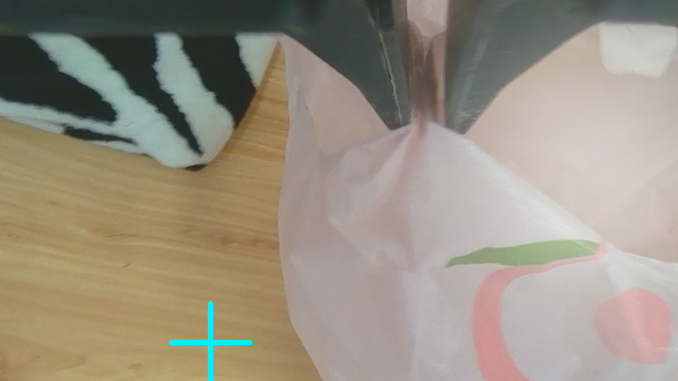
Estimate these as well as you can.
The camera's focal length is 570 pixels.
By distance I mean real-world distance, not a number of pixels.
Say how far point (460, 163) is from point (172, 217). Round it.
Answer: That's roughly 0.24 m.
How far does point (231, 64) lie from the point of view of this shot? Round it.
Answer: Somewhere near 0.31 m.
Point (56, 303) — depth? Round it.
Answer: 0.35 m from the camera.
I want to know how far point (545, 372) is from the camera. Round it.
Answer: Somewhere near 0.16 m.
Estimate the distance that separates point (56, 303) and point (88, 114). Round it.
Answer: I get 0.12 m.
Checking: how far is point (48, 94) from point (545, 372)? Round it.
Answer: It's about 0.26 m.
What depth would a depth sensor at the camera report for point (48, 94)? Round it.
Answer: Its depth is about 0.29 m.
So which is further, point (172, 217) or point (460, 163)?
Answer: The farther one is point (172, 217).
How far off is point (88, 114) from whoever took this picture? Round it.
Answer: It's about 0.29 m away.
